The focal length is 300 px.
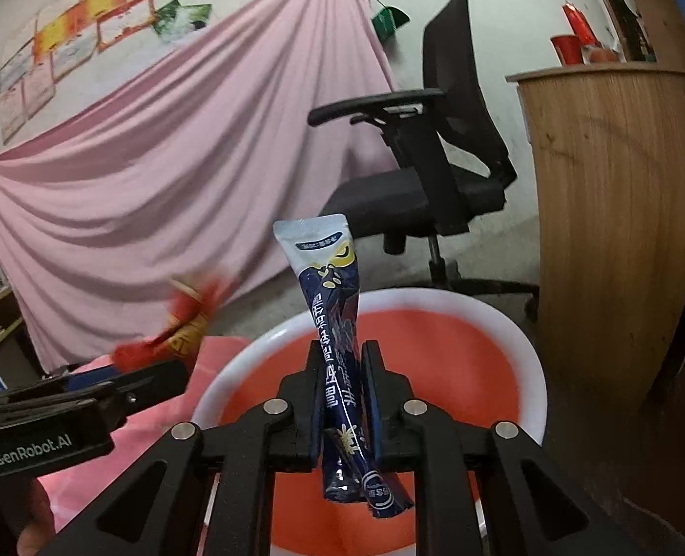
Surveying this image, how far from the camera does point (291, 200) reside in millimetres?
997

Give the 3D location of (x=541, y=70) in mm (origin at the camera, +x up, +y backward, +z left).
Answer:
(365, -344, -356)

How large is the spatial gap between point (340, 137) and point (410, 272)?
2.101 ft

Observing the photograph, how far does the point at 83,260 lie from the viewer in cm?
79.1

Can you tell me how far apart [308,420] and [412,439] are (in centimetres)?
2.9

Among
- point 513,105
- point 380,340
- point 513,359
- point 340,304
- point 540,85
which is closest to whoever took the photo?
point 340,304

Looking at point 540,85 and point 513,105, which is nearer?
point 540,85

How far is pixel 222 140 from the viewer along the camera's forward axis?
2.832 feet

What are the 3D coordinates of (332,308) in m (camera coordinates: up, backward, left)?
(-0.012, -0.112, 0.004)

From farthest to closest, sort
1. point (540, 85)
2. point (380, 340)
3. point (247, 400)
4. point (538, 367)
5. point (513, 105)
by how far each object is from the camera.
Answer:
point (513, 105)
point (540, 85)
point (380, 340)
point (247, 400)
point (538, 367)

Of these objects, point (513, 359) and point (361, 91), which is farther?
point (361, 91)

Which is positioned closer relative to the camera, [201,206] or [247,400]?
[247,400]

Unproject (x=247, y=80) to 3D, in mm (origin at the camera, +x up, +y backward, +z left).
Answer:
(672, -817, 322)

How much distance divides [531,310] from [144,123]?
1.420 metres

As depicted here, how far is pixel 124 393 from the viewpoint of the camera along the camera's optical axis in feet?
0.327

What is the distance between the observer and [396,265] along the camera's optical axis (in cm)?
124.7

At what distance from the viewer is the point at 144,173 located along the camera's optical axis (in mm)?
816

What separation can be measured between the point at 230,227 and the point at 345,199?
1.580 ft

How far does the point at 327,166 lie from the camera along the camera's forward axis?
0.989 metres

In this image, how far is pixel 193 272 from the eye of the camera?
3.156 ft

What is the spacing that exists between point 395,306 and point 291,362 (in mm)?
120

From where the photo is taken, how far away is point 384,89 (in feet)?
3.003

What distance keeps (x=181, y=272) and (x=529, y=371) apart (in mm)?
1048
